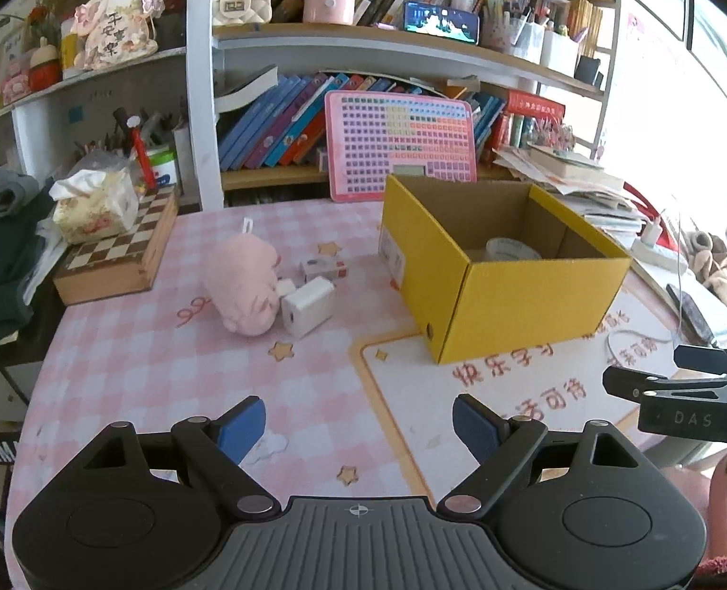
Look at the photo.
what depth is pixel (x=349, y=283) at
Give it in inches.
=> 17.2 inches
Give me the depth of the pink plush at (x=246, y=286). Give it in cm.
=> 32.3 centimeters
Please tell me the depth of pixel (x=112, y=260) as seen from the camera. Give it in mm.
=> 368 millimeters
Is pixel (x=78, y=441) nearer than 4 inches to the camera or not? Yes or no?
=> no
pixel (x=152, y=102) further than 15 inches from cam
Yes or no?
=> yes
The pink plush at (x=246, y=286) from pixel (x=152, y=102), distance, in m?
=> 0.682 meters
